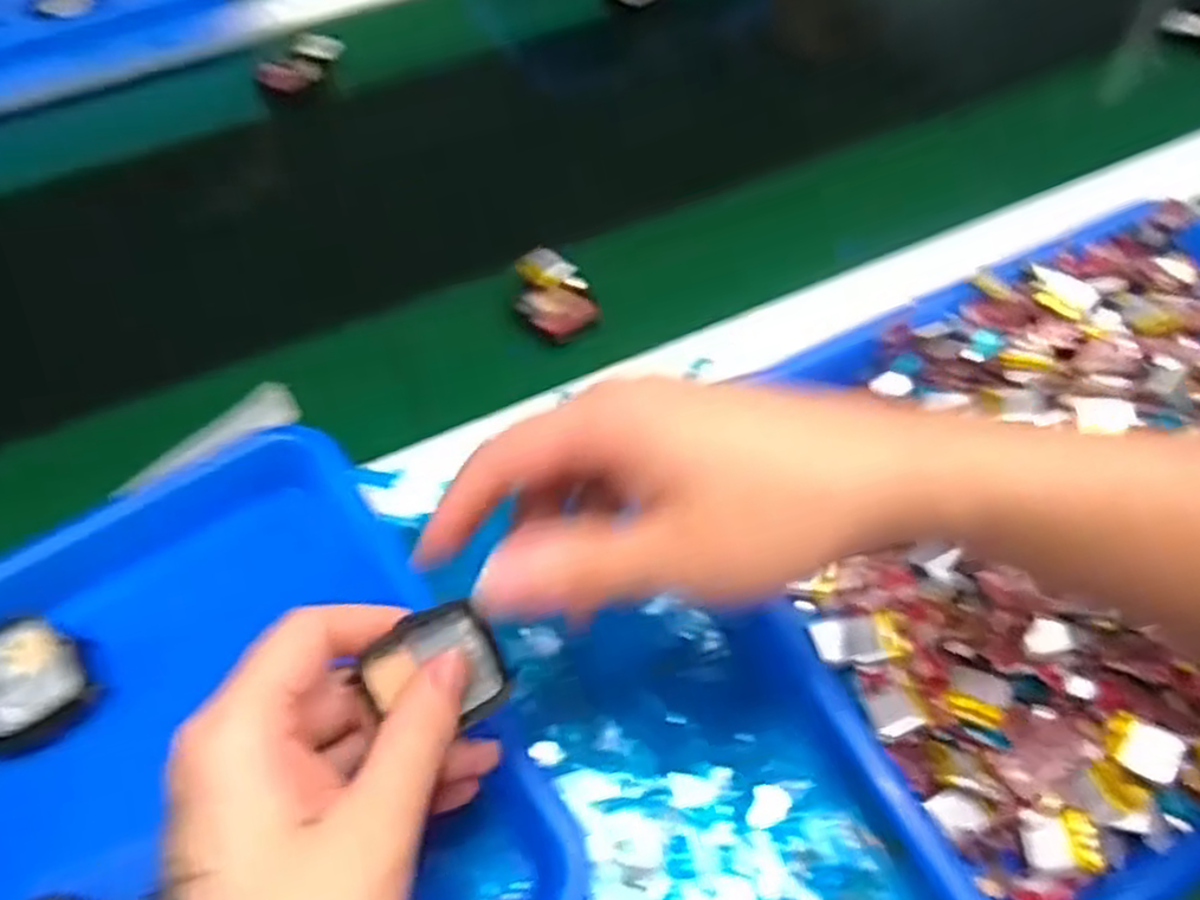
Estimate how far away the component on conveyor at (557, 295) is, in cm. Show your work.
Opposite edges: (524, 254), (577, 334)
Real size: about 5.2 cm
Size in pixels = sqrt((577 - 524)^2 + (334 - 254)^2) = 96 px
Focal length: about 890 px
Distance = focal length * real size / size in pixels = 890 * 5.2 / 96 = 48.2 cm
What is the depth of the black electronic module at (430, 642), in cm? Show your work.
Opposite edges: (355, 671), (507, 671)
Real size: about 4.8 cm
Size in pixels = 507 - 355 = 152 px
Distance = focal length * real size / size in pixels = 890 * 4.8 / 152 = 28.1 cm
